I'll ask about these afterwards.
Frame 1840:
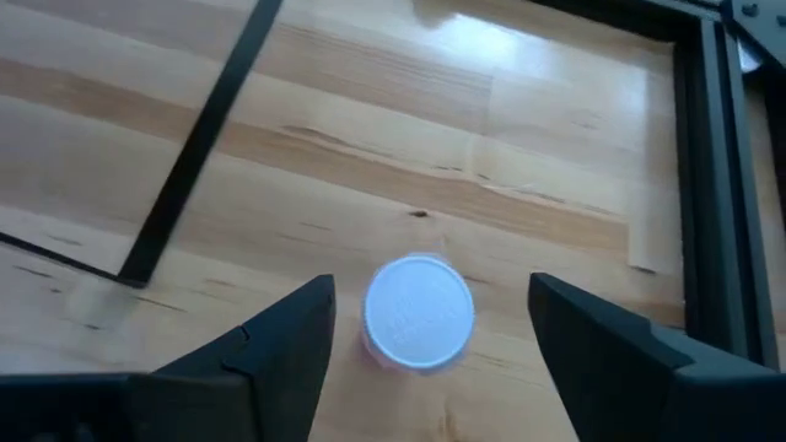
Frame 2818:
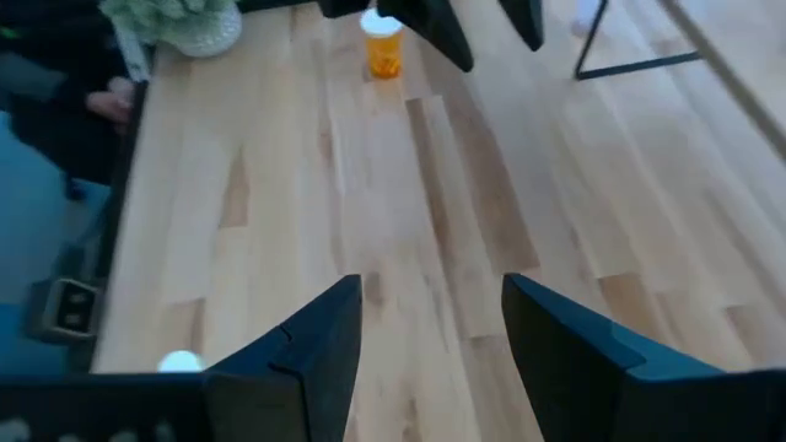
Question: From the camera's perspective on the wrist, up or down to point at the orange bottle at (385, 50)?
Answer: up

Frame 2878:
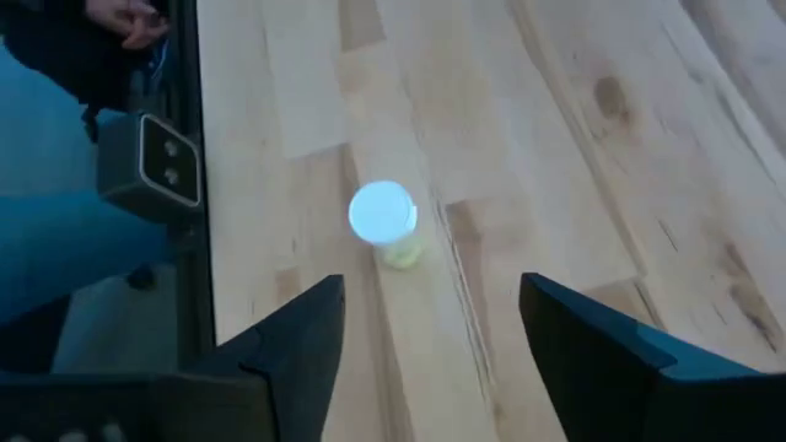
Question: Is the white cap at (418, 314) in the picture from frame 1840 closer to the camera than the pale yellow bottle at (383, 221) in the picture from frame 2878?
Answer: yes

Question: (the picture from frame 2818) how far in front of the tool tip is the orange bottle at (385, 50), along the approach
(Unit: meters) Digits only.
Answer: 0.395

